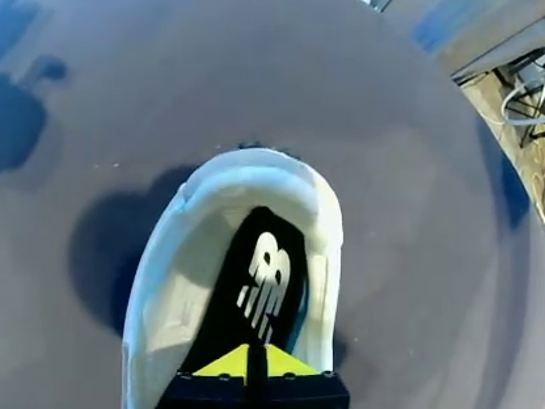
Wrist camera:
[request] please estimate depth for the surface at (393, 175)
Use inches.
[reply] 8.6 inches
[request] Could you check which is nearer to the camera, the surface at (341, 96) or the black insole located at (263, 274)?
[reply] The black insole located at (263, 274)
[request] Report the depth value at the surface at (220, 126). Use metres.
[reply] 0.197 metres
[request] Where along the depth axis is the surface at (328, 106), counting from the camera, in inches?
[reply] 8.5 inches
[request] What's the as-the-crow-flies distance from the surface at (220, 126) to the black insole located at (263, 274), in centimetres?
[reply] 11.4 centimetres
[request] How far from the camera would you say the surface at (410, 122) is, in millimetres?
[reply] 232 millimetres
